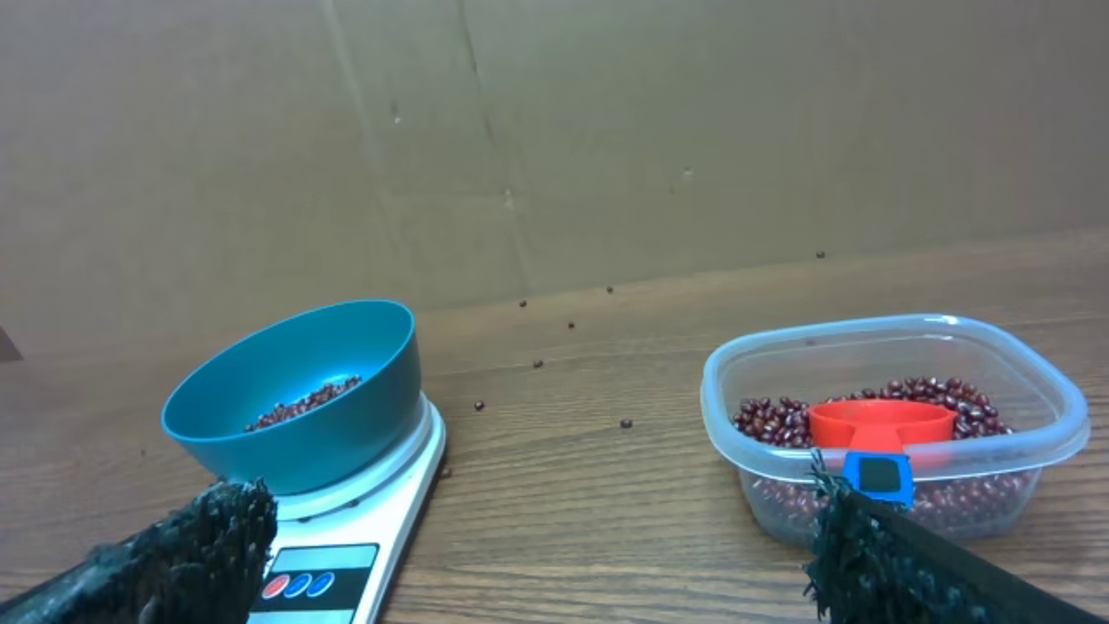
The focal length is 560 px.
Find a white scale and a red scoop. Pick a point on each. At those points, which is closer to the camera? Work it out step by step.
White scale: at (343, 522), depth ~ 34.0 cm
Red scoop: at (849, 423), depth ~ 26.2 cm
Compare the depths: 26.2 < 34.0
Answer: red scoop
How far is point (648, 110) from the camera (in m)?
0.547
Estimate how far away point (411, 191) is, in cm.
62.6
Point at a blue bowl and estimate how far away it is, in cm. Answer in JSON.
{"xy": [340, 340], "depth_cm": 45.5}
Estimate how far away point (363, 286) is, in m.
0.691
